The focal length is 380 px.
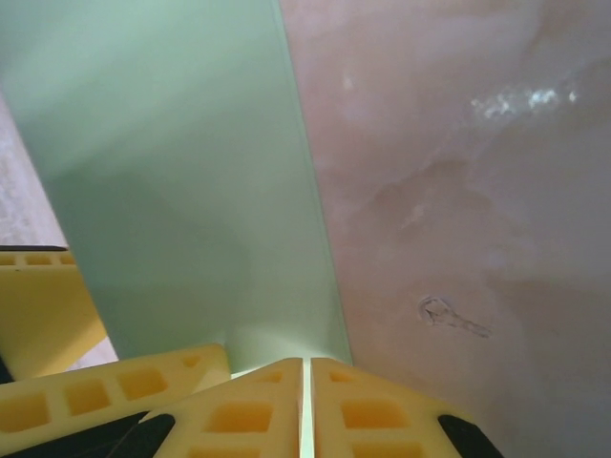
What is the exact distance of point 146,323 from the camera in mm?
112

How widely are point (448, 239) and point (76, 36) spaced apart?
0.093 meters

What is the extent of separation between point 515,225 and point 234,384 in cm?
5.9

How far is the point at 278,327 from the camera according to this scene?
3.95 inches

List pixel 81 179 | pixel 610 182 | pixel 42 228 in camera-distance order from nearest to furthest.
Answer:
pixel 610 182, pixel 81 179, pixel 42 228

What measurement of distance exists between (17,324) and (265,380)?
0.304ft

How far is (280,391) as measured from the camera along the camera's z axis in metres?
0.072

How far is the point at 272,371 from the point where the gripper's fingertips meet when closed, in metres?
0.016

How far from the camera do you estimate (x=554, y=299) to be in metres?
0.061

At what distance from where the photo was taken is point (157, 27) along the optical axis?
0.269 feet

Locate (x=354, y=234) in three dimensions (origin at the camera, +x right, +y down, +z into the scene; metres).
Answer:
(0.011, 0.000, 0.081)

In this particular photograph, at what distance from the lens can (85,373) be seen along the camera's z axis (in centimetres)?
8.3

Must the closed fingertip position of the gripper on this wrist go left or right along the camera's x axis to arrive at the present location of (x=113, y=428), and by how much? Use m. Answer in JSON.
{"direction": "left", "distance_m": 0.040}

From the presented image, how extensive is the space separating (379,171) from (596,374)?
0.050 metres

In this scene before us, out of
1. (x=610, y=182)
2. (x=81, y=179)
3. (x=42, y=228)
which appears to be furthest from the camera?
(x=42, y=228)

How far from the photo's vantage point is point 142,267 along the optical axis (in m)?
0.104

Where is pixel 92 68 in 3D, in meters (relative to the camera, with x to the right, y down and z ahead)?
(-0.050, -0.039, 0.088)

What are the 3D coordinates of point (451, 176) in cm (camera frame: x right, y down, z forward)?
(2.5, -1.0, 6.5)

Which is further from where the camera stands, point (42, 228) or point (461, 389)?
point (42, 228)

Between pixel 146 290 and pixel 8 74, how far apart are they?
6.4 centimetres

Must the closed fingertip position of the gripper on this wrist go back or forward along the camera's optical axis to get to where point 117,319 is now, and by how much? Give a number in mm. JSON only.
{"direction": "forward", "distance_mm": 20}

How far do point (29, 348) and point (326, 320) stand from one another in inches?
3.99

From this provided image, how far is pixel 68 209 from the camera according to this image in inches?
4.01

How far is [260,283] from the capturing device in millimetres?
97

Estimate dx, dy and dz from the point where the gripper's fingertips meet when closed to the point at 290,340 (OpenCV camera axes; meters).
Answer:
(-0.005, -0.007, 0.007)

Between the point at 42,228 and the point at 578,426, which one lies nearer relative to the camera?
the point at 578,426

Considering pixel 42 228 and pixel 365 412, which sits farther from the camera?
pixel 42 228
